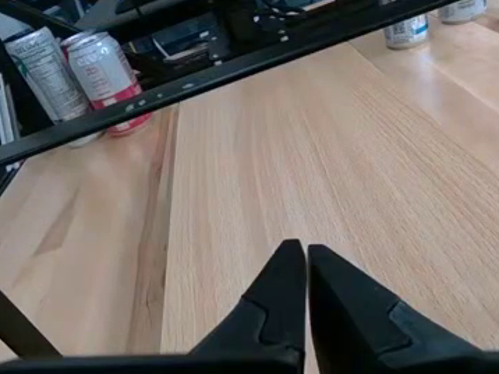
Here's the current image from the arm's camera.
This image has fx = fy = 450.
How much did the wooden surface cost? I can't tell from the photo.
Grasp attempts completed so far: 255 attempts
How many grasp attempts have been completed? 255 attempts
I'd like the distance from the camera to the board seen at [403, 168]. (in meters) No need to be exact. 0.28m
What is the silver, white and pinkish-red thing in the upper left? It is a drink can.
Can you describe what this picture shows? A black gripper is over a light wooden surface, with a black bar crossing the view and several drink cans near the top edge.
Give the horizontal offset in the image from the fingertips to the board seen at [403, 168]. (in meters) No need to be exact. 0.07m to the right
